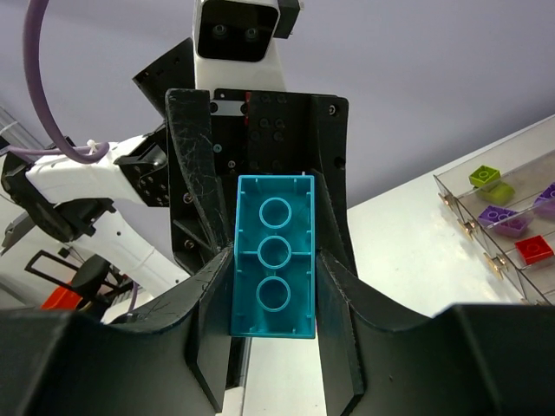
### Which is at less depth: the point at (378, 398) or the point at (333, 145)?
the point at (378, 398)

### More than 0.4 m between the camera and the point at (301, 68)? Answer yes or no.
yes

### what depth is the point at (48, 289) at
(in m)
2.694 m

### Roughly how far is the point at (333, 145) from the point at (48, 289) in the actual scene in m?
3.176 m

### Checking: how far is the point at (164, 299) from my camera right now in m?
0.088 m

